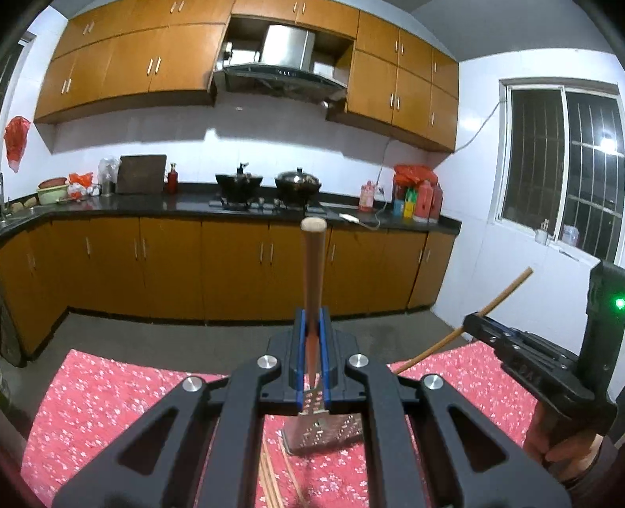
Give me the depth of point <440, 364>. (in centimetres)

Roughly 51.2 centimetres

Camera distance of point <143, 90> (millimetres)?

Roughly 954 millimetres

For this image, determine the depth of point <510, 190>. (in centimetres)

Roughly 136.0 centimetres

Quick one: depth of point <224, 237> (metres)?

Roughly 1.252 metres

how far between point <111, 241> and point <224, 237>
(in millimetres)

Roughly 714 millimetres

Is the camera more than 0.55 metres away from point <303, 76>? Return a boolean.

True

